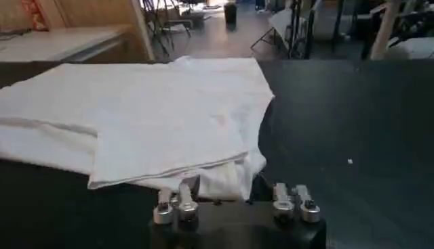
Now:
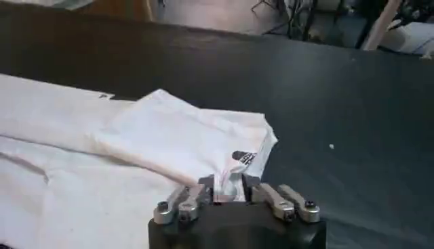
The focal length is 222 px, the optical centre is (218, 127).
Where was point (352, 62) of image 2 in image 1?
[356, 72]
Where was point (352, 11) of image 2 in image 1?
[349, 37]
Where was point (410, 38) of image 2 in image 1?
[413, 52]
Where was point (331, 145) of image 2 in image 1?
[350, 160]
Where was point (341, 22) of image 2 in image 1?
[339, 48]
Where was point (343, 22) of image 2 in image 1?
[341, 48]
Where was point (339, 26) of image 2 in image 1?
[338, 51]
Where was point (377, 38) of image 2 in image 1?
[378, 55]
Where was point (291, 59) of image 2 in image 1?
[290, 76]
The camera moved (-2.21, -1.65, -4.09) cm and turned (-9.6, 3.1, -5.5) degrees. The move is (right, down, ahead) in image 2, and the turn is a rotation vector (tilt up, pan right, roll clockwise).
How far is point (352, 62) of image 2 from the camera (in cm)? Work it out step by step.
Match in image 1: (356, 72)
Lens distortion: small
Without the rotation = (356, 72) rotated by (9.6, -3.1, 5.5) degrees = (353, 47)
Parallax in y = 47 − 62 = -15 px
Pixels from centre = 47 − 127 = -80 px
Depth = (focal length × move down − pixels from centre × move ahead) ÷ parallax = (222 × (-1.65) − (-80) × (-4.09)) ÷ (-15) = (-366.3 − 327.2) ÷ (-15) = -693.5 ÷ (-15) = 46.2 cm
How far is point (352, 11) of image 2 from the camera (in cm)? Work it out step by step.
Match in image 1: (349, 37)
Lens distortion: small
Without the rotation = (349, 37) rotated by (9.6, -3.1, 5.5) degrees = (353, 8)
Parallax in y = 8 − 11 = -3 px, too small to triangulate
Depth ≈ 331.6 cm
